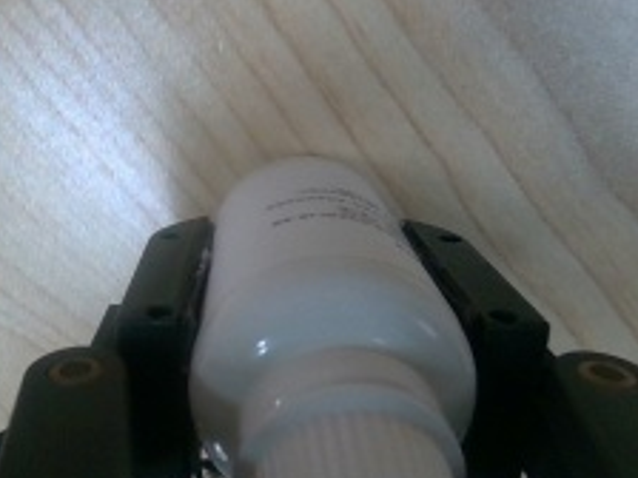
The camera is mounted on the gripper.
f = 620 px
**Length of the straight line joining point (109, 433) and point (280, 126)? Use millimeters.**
Around 61 mm

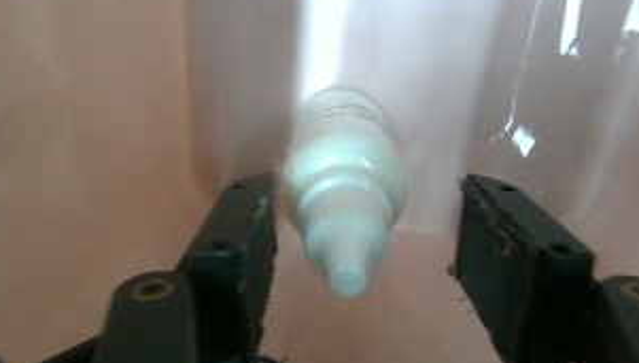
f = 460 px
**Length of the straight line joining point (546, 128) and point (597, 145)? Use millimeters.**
Around 18 mm

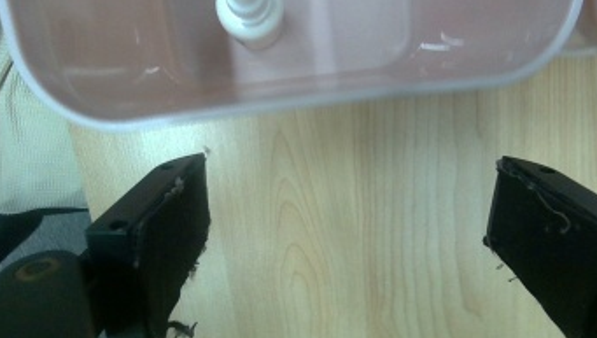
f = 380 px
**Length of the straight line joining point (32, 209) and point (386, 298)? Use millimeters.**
Around 282 mm

